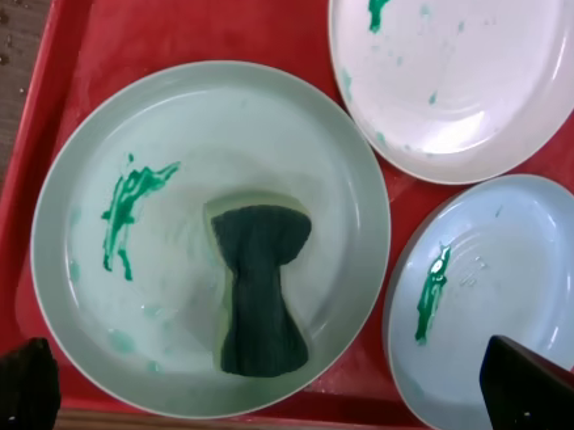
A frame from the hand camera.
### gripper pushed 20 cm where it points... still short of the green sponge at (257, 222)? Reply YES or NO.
NO

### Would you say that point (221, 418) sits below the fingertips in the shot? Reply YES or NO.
YES

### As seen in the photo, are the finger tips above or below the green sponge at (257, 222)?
below

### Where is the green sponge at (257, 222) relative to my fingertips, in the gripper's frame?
left 0.6 cm; down 2.3 cm; forward 11.1 cm

